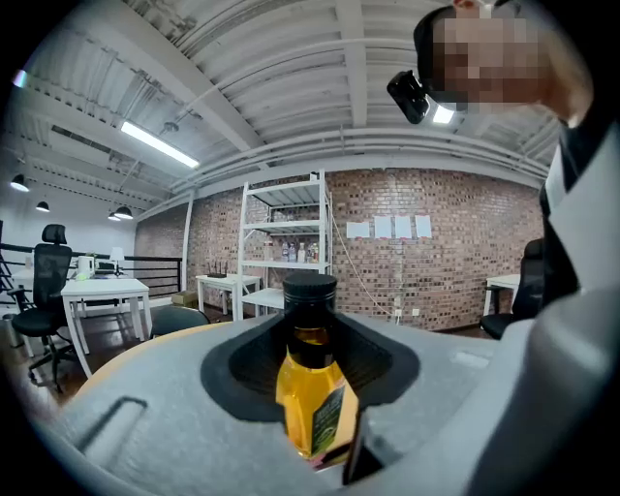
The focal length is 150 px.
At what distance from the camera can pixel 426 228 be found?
1.645 m

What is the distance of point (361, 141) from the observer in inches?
63.28

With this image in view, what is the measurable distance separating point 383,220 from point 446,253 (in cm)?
99.8

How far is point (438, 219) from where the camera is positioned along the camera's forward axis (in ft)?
5.265

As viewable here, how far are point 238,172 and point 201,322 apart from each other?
2769mm

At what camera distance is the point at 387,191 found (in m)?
1.825

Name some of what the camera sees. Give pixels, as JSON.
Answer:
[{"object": "black cap", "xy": [308, 287]}, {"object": "bottle", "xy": [311, 392]}]

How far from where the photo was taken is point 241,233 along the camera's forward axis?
1.601 meters

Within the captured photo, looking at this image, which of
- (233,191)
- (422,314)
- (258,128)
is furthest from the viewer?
(233,191)

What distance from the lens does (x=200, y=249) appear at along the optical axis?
2662 mm

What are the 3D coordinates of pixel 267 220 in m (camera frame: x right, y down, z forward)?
(-0.657, -0.378, 2.243)

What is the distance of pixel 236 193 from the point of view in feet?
8.284

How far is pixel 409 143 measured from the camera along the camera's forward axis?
1.464 m

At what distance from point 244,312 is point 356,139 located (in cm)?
310.0

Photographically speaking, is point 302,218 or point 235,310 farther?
point 302,218

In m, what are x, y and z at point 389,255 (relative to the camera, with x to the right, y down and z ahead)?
(1.043, 0.143, 1.757)

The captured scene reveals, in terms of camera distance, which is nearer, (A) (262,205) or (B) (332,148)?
(B) (332,148)

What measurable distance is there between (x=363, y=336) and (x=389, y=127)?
8.759 feet
